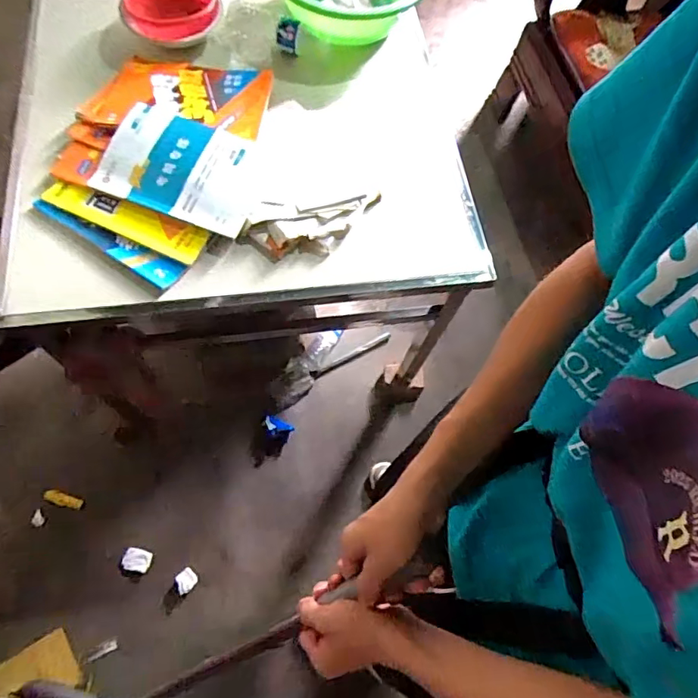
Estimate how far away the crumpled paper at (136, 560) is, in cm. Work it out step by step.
Edge pixels: (121, 558), (151, 564)
True size ≈ 7.4 cm
Apparent size = √((151 − 121)² + (564 − 558)²) = 31 px
Focal length ≈ 500 px
Distance = focal length × true size / apparent size = 500 × 7.4 / 31 = 119.4 cm
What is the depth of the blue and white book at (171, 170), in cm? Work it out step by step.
Edge pixels: (109, 143), (253, 195)
True size ≈ 27.0 cm
Apparent size = √((253 − 109)² + (195 − 143)²) = 153 px
Distance = focal length × true size / apparent size = 500 × 27.0 / 153 = 88.2 cm
